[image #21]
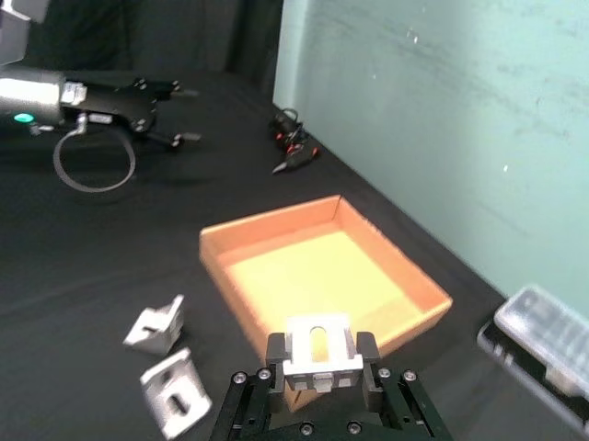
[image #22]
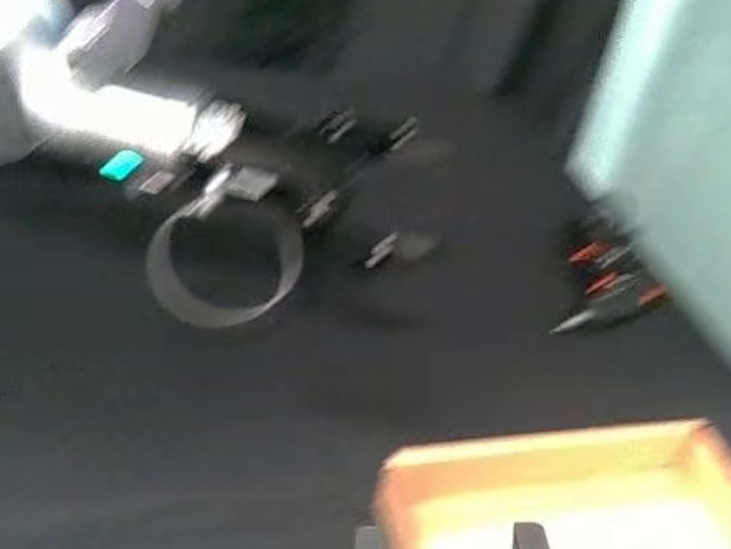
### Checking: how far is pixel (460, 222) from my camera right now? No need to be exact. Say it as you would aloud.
six hundred four millimetres

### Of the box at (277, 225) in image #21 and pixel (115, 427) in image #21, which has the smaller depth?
pixel (115, 427) in image #21

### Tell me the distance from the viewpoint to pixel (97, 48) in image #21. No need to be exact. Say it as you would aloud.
eight hundred twelve millimetres

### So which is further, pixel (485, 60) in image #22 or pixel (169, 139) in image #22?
pixel (485, 60) in image #22

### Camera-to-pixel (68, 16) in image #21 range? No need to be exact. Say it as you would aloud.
seven hundred fifty-one millimetres

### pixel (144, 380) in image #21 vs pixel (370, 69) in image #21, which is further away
pixel (370, 69) in image #21

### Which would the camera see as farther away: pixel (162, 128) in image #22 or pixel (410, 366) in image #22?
pixel (410, 366) in image #22

